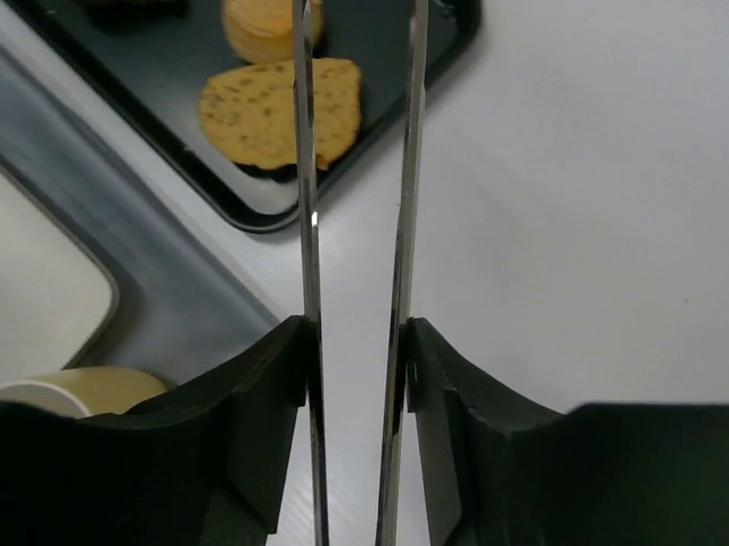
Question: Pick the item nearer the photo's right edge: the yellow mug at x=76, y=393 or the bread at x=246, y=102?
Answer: the bread

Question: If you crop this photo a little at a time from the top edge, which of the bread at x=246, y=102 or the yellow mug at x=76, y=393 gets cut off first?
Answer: the bread

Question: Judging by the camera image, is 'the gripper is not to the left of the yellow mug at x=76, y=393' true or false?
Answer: true

